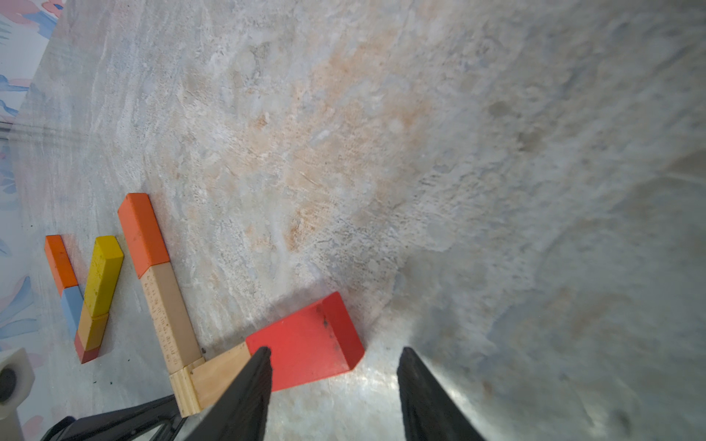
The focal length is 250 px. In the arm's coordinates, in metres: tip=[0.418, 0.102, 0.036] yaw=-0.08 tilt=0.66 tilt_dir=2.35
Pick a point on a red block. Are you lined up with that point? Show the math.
Red block: pixel (306, 343)
Spot straight below the gripper: (353, 346)
Gap right in the image ≈ -0.023 m
Gap up in the image ≈ -0.004 m
Image right, in the arm's axes = (cos(yaw), sin(yaw)) = (cos(-0.08), sin(-0.08)) = (0.997, -0.080)
Image up, in the arm's axes = (-sin(yaw), cos(yaw)) = (0.080, 0.997)
Move = gap right × image right + gap up × image up = -0.023 × (0.997, -0.080) + (-0.004) × (0.080, 0.997) = (-0.023, -0.002) m
Target = tip + move = (0.418, 0.102) + (-0.023, -0.002) = (0.395, 0.100) m
Distance to move = √((-0.023)² + (-0.002)²) = 0.023 m
Lined up (within 0.02 m)? 0.023 ≥ 0.02, so no
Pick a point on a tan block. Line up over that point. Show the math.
Tan block: pixel (219, 372)
Spot straight below the gripper: (353, 346)
Gap right in the image ≈ -0.093 m
Gap up in the image ≈ -0.042 m
Image right, in the arm's axes = (cos(yaw), sin(yaw)) = (cos(-0.08), sin(-0.08)) = (0.997, -0.080)
Image up, in the arm's axes = (-sin(yaw), cos(yaw)) = (0.080, 0.997)
Move = gap right × image right + gap up × image up = -0.093 × (0.997, -0.080) + (-0.042) × (0.080, 0.997) = (-0.096, -0.034) m
Target = tip + move = (0.418, 0.102) + (-0.096, -0.034) = (0.322, 0.068) m
Distance to move = √((-0.096)² + (-0.034)²) = 0.102 m
Lined up already (within 0.02 m)? 0.102 ≥ 0.02, so no
